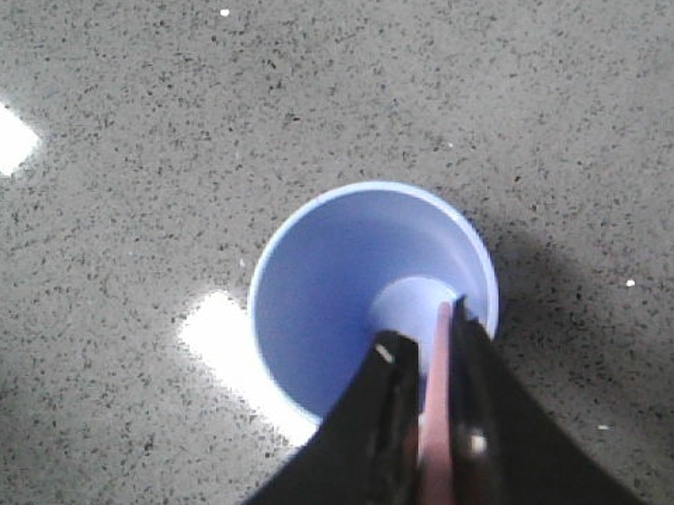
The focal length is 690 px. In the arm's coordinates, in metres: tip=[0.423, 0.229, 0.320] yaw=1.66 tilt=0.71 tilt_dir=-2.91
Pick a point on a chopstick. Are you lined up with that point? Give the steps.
Chopstick: at (437, 397)
Where the gripper would land if it went straight down: (489, 414)
Error right in the image ~ 0.002 m
Error up in the image ~ -0.003 m
Image right, in the arm's axes = (cos(yaw), sin(yaw)) = (cos(1.66), sin(1.66)) = (-0.089, 0.996)
Image up, in the arm's axes = (-sin(yaw), cos(yaw)) = (-0.996, -0.089)
Move = error right * image right + error up * image up = 0.002 * (-0.089, 0.996) + (-0.003) * (-0.996, -0.089) = (0.003, 0.002) m
Goal = tip + move = (0.423, 0.229) + (0.003, 0.002) = (0.426, 0.231) m
Length of the move = sqrt(0.003**2 + 0.002**2) = 0.004 m
Lined up (within 0.02 m)? 0.004 < 0.02, so yes
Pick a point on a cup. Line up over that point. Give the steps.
Cup: at (339, 293)
Where the gripper would land if it went straight down: (489, 414)
Error right in the image ~ -0.056 m
Error up in the image ~ 0.046 m
Image right, in the arm's axes = (cos(yaw), sin(yaw)) = (cos(1.66), sin(1.66)) = (-0.089, 0.996)
Image up, in the arm's axes = (-sin(yaw), cos(yaw)) = (-0.996, -0.089)
Move = error right * image right + error up * image up = -0.056 * (-0.089, 0.996) + 0.046 * (-0.996, -0.089) = (-0.041, -0.060) m
Goal = tip + move = (0.423, 0.229) + (-0.041, -0.060) = (0.382, 0.169) m
Length of the move = sqrt((-0.041)**2 + (-0.060)**2) = 0.073 m
Lined up before moving (within 0.02 m)? 0.073 >= 0.02, so no
